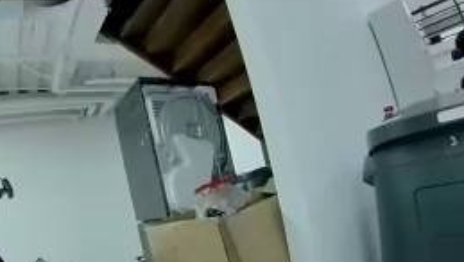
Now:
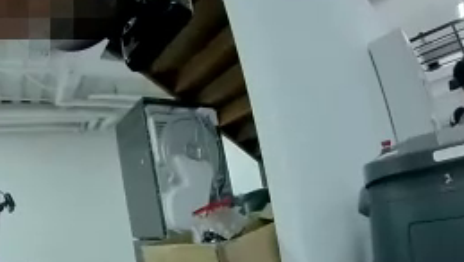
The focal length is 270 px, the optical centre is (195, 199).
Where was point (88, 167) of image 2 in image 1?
[89, 154]
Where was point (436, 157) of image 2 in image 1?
[440, 118]
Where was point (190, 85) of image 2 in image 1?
[188, 63]
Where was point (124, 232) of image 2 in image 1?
[127, 215]
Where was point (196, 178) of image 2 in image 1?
[197, 157]
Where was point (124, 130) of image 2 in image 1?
[123, 113]
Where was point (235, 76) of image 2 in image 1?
[233, 53]
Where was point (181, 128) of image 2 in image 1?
[180, 107]
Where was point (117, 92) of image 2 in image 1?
[114, 76]
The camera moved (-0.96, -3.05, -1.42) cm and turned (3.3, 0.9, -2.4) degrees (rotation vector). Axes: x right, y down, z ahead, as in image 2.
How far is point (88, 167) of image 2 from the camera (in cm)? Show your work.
In image 1: (89, 154)
Lens distortion: small
With the camera's turn undone = (89, 154) rotated by (-3.3, -0.9, 2.4) degrees = (87, 165)
Disparity in y = 165 - 167 = -2 px, too small to triangulate
Depth by eye: about 318.1 cm
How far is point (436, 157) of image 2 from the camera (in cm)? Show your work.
In image 1: (440, 118)
Lens distortion: too large to triangulate
Depth by eye: about 47.9 cm
